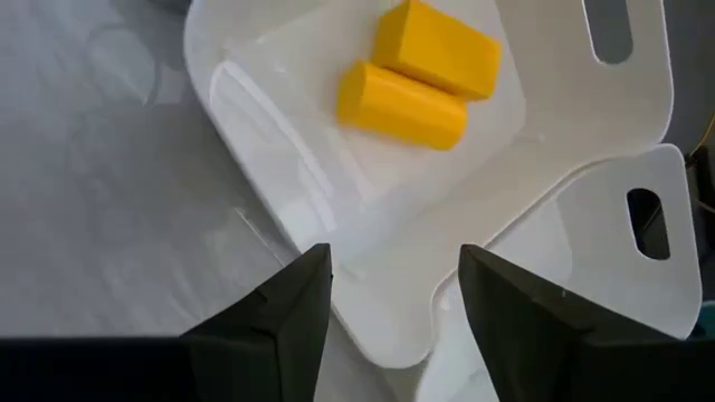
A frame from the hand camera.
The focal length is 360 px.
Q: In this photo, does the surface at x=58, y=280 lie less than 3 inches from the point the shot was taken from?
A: No.
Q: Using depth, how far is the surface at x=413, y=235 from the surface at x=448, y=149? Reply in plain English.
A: Close to 2.1 inches.
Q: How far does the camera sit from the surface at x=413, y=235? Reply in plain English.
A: I'd estimate 8.3 inches.
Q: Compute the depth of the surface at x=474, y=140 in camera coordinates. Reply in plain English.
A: Maybe 9.0 inches.
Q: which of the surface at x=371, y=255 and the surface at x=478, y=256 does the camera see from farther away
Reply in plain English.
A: My answer is the surface at x=371, y=255.
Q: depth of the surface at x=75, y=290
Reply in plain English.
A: I'd estimate 6.1 inches.
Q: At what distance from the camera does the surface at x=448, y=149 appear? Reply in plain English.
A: It's 8.2 inches away.
